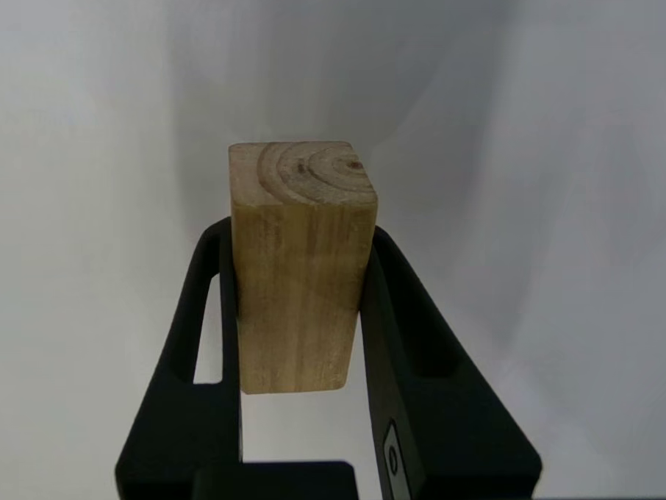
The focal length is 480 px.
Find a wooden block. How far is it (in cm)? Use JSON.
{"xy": [303, 198], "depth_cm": 9.5}
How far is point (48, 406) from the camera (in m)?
0.203
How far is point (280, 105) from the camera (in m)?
0.130
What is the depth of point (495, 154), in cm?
13.5
